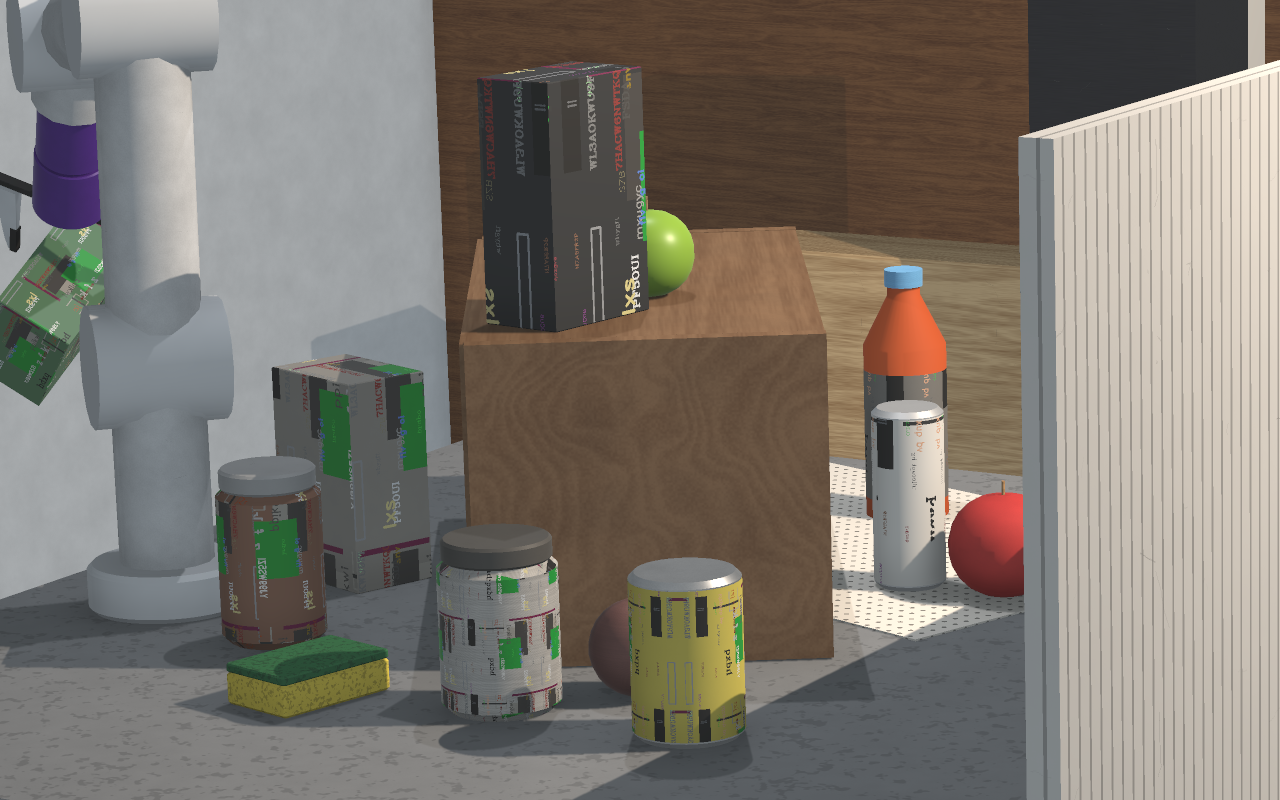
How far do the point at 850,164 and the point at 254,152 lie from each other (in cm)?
92.0

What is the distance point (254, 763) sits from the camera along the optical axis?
8.554ft

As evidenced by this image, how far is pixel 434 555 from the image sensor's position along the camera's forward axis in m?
3.14

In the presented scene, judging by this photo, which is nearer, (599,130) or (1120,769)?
(1120,769)

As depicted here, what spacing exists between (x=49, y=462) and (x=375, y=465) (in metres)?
3.01

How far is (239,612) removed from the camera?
287.3cm

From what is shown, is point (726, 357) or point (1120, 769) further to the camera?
point (726, 357)

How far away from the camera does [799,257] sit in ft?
10.05

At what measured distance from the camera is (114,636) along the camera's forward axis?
115.31 inches

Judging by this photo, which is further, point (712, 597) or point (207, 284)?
point (207, 284)

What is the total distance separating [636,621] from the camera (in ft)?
8.55

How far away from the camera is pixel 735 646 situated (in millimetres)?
2608

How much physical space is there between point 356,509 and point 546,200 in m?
0.35

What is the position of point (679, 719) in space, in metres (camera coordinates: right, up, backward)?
(0.025, -0.204, -2.601)

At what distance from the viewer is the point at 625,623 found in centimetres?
270.1

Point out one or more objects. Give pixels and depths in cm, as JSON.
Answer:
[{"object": "sponge", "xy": [308, 676], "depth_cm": 271.3}]

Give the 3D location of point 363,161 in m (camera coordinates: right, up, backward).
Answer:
(-0.437, 0.377, -6.416)

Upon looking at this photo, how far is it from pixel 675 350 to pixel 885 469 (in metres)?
0.27
